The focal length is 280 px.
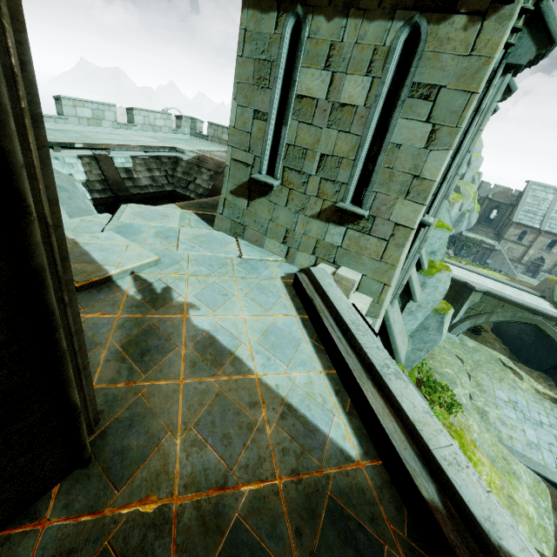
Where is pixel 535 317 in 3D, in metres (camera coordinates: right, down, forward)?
(18.84, 2.84, 20.41)

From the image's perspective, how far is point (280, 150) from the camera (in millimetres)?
4527

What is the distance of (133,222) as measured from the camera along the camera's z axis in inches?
208

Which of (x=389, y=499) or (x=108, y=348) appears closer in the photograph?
(x=389, y=499)

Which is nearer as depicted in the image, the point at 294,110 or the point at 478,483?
the point at 478,483

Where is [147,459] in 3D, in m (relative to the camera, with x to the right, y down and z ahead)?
(-0.93, 1.29, 1.98)

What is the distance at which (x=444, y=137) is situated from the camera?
3447 millimetres

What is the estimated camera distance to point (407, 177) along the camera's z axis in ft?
12.4

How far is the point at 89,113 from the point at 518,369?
32647 millimetres

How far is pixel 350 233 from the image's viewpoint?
445 centimetres

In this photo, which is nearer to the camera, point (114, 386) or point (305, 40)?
point (114, 386)

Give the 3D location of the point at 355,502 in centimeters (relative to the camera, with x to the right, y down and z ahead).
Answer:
(56, 162, 202)

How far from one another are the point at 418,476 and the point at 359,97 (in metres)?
4.26

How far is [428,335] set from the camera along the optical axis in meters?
14.4

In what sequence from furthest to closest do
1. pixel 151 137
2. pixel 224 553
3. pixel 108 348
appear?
1. pixel 151 137
2. pixel 108 348
3. pixel 224 553

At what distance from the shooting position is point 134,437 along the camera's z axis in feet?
6.85

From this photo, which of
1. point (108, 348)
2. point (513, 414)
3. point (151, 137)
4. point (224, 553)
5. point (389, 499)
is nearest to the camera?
point (224, 553)

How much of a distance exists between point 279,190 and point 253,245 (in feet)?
3.83

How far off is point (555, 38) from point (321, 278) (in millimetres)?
4360

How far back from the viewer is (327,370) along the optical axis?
10.1ft

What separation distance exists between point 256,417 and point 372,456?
103 centimetres

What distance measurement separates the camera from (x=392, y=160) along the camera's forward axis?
381cm

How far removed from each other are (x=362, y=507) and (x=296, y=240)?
12.3 ft
